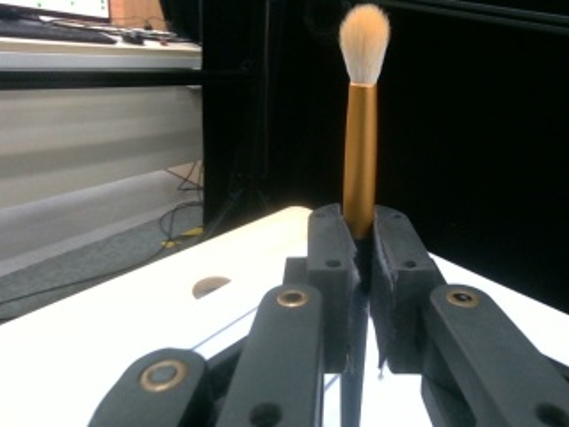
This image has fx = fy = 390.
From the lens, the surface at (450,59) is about 102 centimeters away.
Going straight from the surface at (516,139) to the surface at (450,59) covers 28 centimeters.
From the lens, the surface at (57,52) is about 120 centimeters away.
